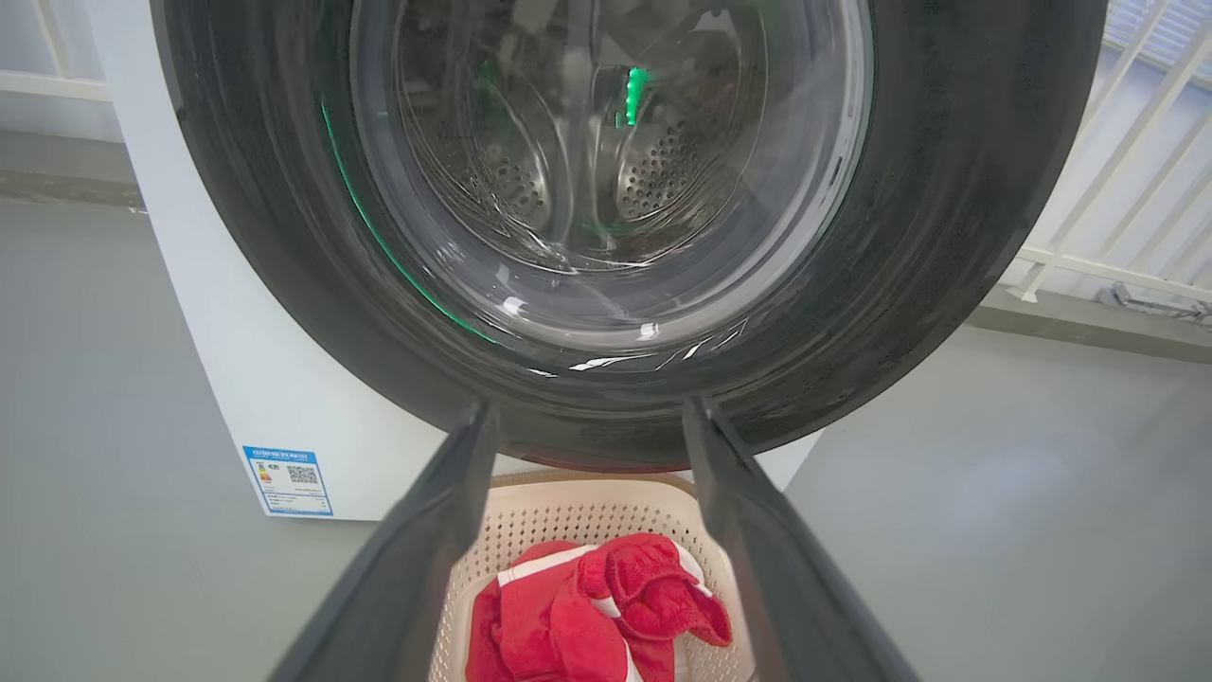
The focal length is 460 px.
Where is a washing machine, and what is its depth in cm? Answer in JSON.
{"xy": [579, 211], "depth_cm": 35.2}
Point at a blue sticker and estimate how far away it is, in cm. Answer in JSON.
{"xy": [288, 476], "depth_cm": 43.0}
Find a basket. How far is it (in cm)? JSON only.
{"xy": [587, 512], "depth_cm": 47.0}
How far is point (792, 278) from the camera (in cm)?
31.9
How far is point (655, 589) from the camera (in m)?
0.39
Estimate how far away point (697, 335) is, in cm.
35.0
